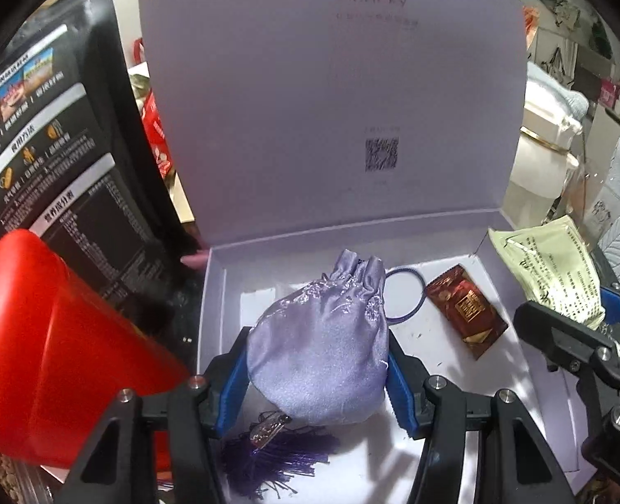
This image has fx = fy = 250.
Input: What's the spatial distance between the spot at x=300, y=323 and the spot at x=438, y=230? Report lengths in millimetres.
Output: 133
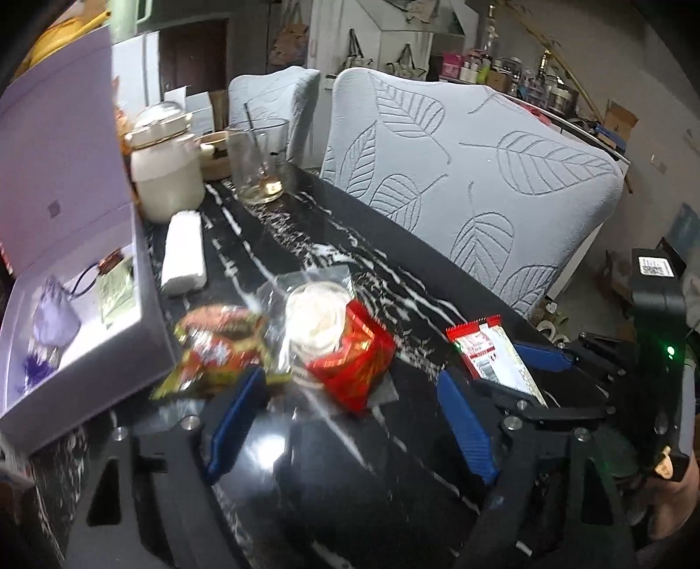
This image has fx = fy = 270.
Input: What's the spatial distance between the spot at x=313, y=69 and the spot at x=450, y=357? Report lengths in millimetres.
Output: 562
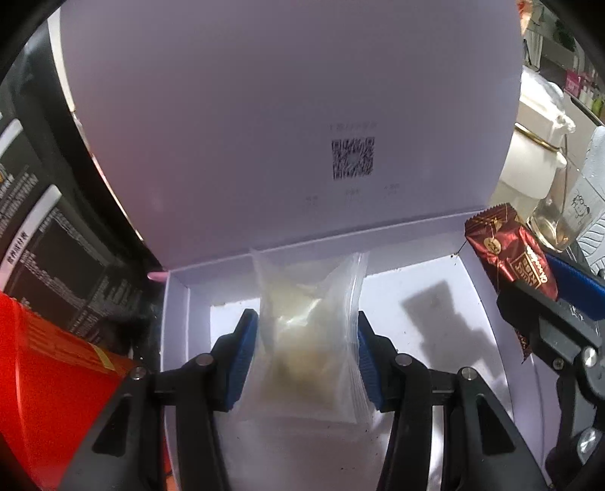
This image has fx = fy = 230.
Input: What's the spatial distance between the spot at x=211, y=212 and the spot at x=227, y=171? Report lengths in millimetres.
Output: 23
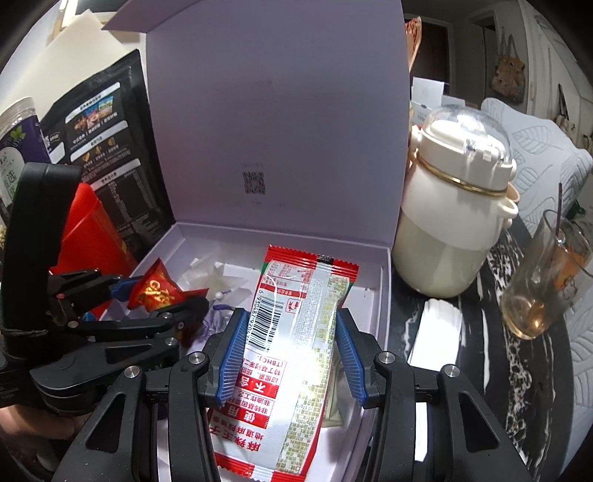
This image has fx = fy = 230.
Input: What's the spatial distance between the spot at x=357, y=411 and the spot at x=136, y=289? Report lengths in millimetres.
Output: 188
